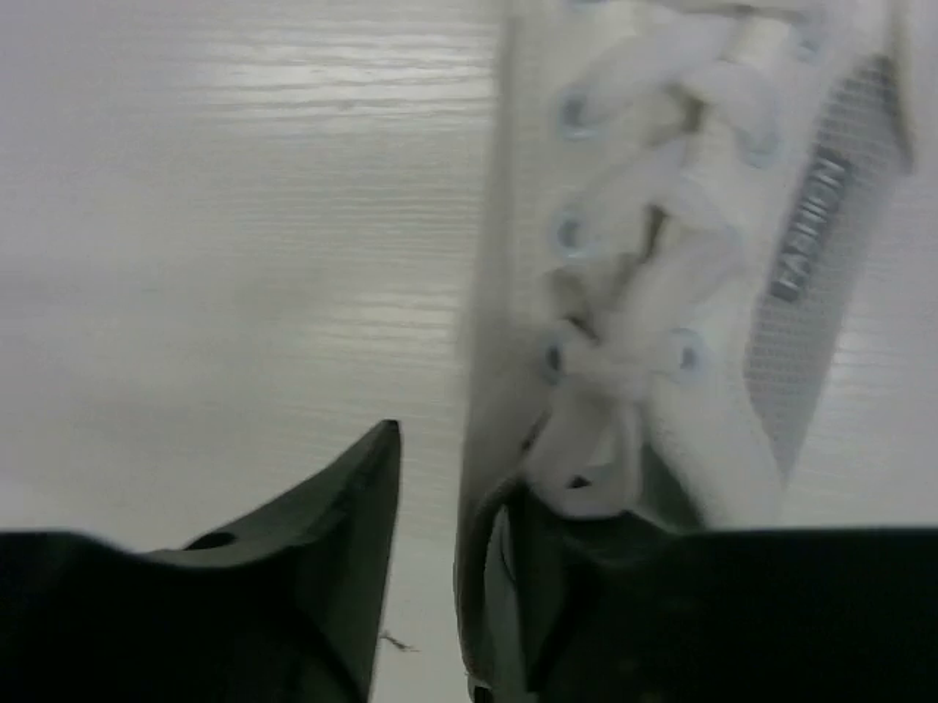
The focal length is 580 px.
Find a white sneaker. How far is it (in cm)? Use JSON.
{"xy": [692, 352], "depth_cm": 11.2}
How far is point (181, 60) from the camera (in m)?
0.163
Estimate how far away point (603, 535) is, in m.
0.074
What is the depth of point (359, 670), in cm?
9.1
